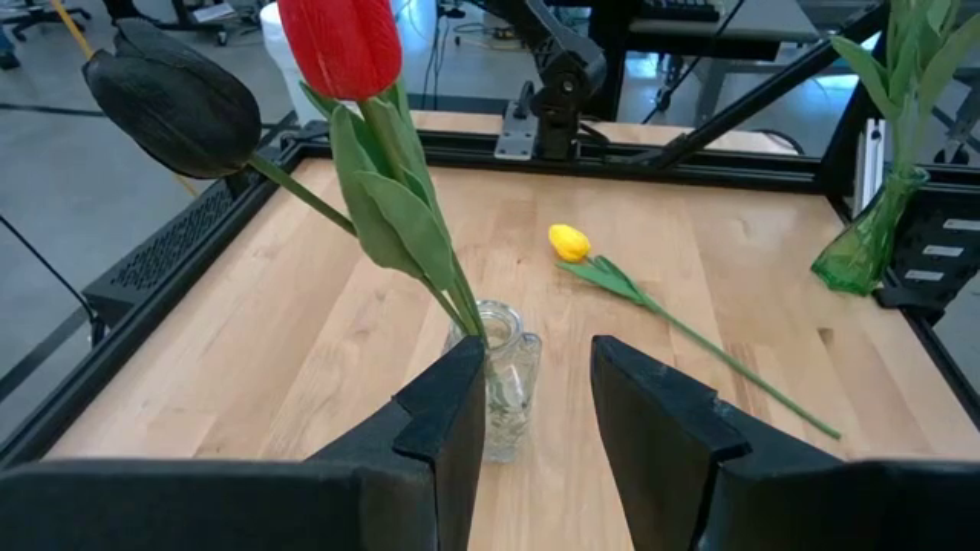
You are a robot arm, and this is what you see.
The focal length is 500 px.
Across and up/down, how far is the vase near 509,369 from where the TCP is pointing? left 1 millimeter, then down 103 millimeters
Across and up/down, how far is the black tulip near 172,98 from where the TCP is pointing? left 103 millimeters, then up 56 millimeters
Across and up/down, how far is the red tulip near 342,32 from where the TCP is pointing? left 55 millimeters, then up 74 millimeters
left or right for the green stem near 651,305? right
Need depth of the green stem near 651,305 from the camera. approximately 496 millimeters
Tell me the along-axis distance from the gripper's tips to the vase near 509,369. approximately 177 millimeters
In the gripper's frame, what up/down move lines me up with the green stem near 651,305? down 138 millimeters
